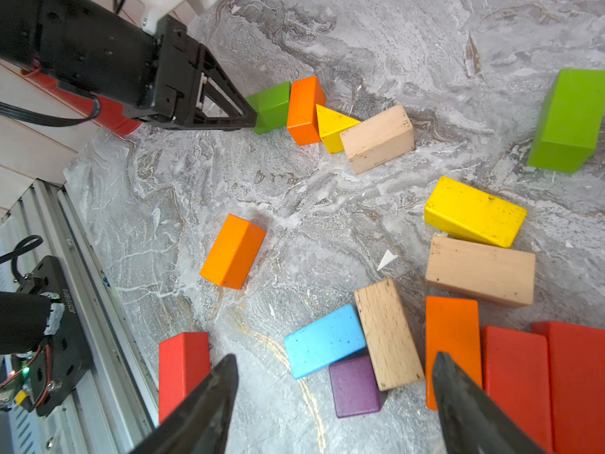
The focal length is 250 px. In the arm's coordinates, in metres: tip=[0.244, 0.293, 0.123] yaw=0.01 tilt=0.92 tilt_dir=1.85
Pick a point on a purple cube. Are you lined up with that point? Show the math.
Purple cube: pixel (354, 387)
Spot straight below the gripper: (378, 358)
Offset right in the image ~ -0.016 m
Offset up in the image ~ -0.016 m
Image right, in the arm's axes = (cos(yaw), sin(yaw)) = (cos(0.01), sin(0.01)) = (1.000, 0.010)
Image up, in the arm's axes = (-sin(yaw), cos(yaw)) = (-0.010, 1.000)
Move = offset right * image right + offset up * image up = -0.016 * (1.000, 0.010) + (-0.016) * (-0.010, 1.000) = (-0.016, -0.016) m
New position = tip + move = (0.244, 0.293) + (-0.016, -0.016) = (0.228, 0.277) m
Distance to move = sqrt((-0.016)**2 + (-0.016)**2) = 0.023 m
Lined up (within 0.02 m)? 0.023 >= 0.02, so no
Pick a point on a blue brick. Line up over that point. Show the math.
Blue brick: pixel (325, 340)
Spot straight below the gripper: (378, 358)
Offset right in the image ~ -0.037 m
Offset up in the image ~ 0.010 m
Image right, in the arm's axes = (cos(yaw), sin(yaw)) = (cos(0.01), sin(0.01)) = (1.000, 0.010)
Image up, in the arm's axes = (-sin(yaw), cos(yaw)) = (-0.010, 1.000)
Move = offset right * image right + offset up * image up = -0.037 * (1.000, 0.010) + 0.010 * (-0.010, 1.000) = (-0.037, 0.010) m
New position = tip + move = (0.244, 0.293) + (-0.037, 0.010) = (0.207, 0.303) m
Distance to move = sqrt((-0.037)**2 + 0.010**2) = 0.038 m
Already lined up (within 0.02 m)? 0.038 >= 0.02, so no
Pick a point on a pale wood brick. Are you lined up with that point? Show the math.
Pale wood brick: pixel (387, 334)
Spot straight below the gripper: (378, 358)
Offset right in the image ~ 0.007 m
Offset up in the image ~ 0.014 m
Image right, in the arm's axes = (cos(yaw), sin(yaw)) = (cos(0.01), sin(0.01)) = (1.000, 0.010)
Image up, in the arm's axes = (-sin(yaw), cos(yaw)) = (-0.010, 1.000)
Move = offset right * image right + offset up * image up = 0.007 * (1.000, 0.010) + 0.014 * (-0.010, 1.000) = (0.007, 0.014) m
New position = tip + move = (0.244, 0.293) + (0.007, 0.014) = (0.251, 0.307) m
Distance to move = sqrt(0.007**2 + 0.014**2) = 0.016 m
Lined up (within 0.02 m)? 0.016 < 0.02, so yes
